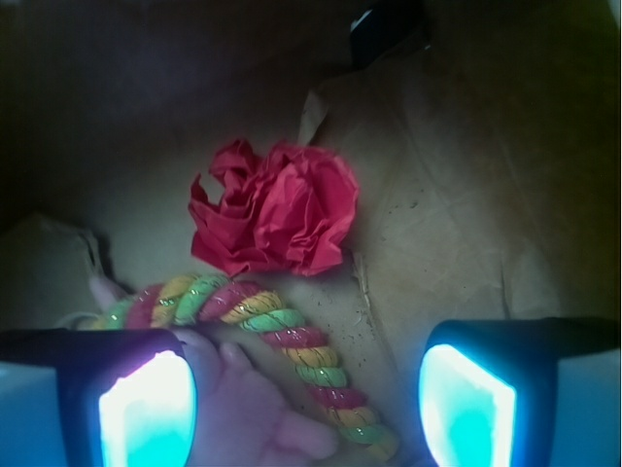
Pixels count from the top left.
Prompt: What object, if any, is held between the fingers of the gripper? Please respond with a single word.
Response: Nothing

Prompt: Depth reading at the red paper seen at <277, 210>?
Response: 10.2 centimetres.

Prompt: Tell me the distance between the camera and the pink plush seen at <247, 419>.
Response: Somewhere near 10.6 centimetres.

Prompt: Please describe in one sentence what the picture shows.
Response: The picture shows a crumpled piece of red paper, a multicoloured twisted rope and a pink plush item on a brownish surface, with two brightly lit gripper fingers at the lower edge.

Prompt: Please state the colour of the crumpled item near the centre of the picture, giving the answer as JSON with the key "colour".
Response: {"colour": "red"}

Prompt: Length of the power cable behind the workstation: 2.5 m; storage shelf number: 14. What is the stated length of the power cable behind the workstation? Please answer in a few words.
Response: 2.5 m

